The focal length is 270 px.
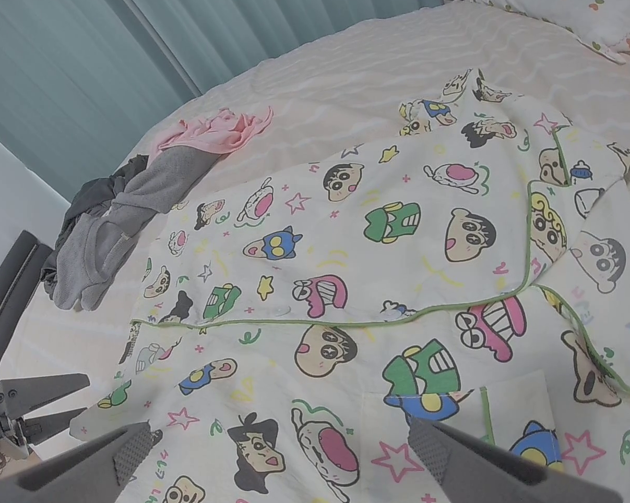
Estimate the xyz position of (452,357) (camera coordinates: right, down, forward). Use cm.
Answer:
(8.5, 6.1, 15.0)

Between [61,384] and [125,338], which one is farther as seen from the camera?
[125,338]

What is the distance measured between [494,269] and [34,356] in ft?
2.59

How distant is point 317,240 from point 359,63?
53.9 cm

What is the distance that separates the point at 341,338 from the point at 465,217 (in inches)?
5.28

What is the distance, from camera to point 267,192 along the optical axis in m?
0.31

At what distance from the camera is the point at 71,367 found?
0.29 meters

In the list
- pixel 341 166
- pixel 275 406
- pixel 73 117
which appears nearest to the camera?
pixel 275 406

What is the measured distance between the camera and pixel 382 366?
0.16 meters

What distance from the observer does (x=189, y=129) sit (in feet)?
1.76

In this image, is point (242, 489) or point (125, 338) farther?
point (125, 338)

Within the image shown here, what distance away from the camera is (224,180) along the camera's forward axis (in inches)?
16.81

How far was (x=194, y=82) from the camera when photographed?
1269 mm

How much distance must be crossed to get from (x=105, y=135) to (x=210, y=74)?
2.836ft

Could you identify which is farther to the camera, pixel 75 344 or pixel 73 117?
pixel 73 117

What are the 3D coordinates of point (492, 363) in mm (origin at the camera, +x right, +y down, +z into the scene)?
(107, 61, 138)

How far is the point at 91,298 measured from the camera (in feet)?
1.18

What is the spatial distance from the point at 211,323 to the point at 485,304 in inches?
8.61

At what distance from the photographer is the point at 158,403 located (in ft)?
0.64

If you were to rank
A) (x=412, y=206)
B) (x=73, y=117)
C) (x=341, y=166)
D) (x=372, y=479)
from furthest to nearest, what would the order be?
(x=73, y=117) → (x=341, y=166) → (x=412, y=206) → (x=372, y=479)

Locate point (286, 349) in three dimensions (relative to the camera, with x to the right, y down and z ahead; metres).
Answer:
(-0.019, 0.069, 0.183)

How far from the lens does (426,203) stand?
0.737 feet

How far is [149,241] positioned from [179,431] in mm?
350
